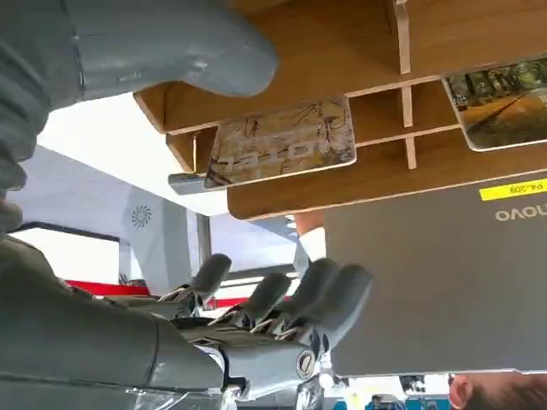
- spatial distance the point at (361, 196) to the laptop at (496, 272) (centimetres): 18.4
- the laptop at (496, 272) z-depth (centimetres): 29.1
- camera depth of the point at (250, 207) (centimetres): 19.6
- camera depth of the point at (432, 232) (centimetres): 32.5
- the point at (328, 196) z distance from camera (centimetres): 18.5
